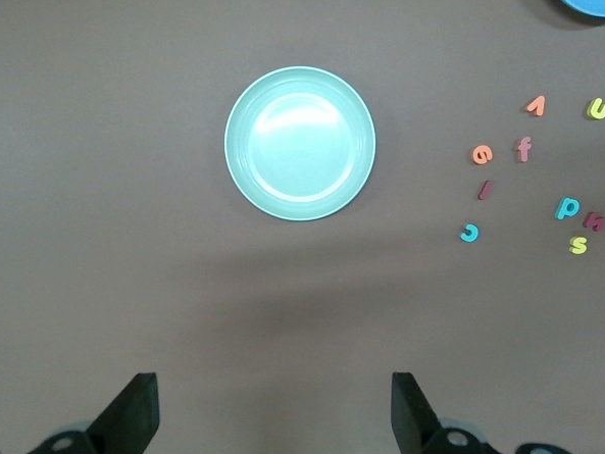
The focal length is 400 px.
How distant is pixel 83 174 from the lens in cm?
54.8

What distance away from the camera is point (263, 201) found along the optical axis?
21.11 inches

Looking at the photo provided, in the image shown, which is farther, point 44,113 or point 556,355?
point 556,355

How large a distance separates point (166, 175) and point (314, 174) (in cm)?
20.5

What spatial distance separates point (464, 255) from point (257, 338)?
12.86 inches

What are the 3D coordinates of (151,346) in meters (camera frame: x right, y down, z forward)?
(-0.228, 0.181, 0.592)

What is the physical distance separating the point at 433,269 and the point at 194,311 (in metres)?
0.35

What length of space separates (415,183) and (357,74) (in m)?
0.17

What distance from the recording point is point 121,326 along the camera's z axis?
58.7cm

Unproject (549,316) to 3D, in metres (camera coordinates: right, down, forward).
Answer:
(0.368, 0.134, 0.585)

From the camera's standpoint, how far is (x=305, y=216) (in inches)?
21.18

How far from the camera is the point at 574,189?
55.2 cm

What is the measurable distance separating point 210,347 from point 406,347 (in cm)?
29.5

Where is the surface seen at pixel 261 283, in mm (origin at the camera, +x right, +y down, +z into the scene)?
(-60, 82, 575)

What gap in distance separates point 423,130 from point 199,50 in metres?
0.32

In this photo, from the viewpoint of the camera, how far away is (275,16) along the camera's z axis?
514mm

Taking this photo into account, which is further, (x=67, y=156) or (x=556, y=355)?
(x=556, y=355)

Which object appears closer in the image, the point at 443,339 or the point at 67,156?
the point at 67,156

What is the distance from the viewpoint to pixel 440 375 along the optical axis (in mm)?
601

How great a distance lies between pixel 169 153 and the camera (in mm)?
543

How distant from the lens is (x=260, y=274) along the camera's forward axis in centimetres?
57.3
